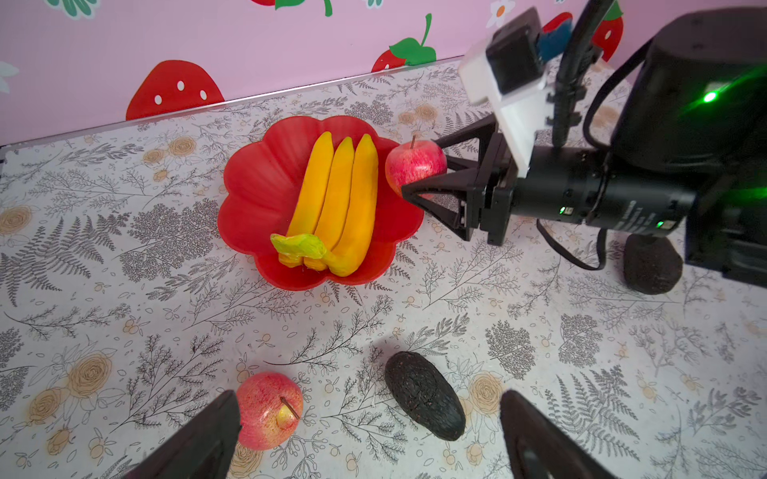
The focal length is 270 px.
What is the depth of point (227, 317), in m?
0.317
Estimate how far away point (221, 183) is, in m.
0.394
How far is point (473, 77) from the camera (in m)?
0.175
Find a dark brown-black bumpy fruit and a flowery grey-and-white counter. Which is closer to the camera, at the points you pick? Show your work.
Dark brown-black bumpy fruit: pixel (424, 396), depth ≈ 25.0 cm
Flowery grey-and-white counter: pixel (539, 323), depth ≈ 34.0 cm
Comparison: 25.0 < 34.0
Closer: dark brown-black bumpy fruit
